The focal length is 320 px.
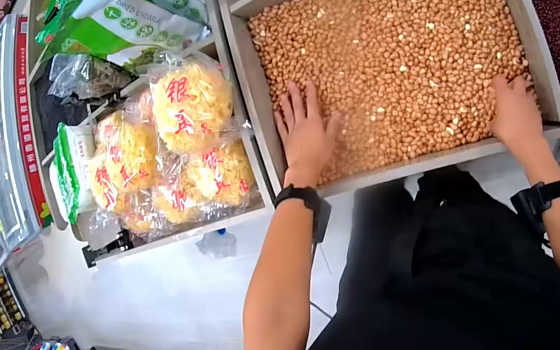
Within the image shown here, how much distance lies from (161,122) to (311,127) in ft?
0.836

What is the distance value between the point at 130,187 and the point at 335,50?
1.539 ft

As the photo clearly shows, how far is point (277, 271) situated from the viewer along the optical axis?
13.56 inches

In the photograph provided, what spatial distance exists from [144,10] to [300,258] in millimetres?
461

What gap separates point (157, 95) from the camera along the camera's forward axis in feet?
1.602

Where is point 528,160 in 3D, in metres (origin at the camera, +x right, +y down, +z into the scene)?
(0.305, -0.028, 0.315)

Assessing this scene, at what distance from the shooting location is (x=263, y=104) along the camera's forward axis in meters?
0.581

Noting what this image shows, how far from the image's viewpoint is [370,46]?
532 millimetres

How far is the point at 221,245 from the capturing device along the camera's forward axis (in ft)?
3.474

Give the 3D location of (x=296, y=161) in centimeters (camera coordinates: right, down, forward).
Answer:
(2.7, -2.1, 51.2)

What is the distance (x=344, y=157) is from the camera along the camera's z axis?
0.578 m

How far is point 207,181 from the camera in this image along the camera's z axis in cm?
60.9

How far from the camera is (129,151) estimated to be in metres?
0.574

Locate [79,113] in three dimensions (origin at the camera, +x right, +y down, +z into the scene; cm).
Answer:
(-73.0, -23.2, 96.9)

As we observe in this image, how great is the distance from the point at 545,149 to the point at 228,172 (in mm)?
520

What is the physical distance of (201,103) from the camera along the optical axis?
485 millimetres
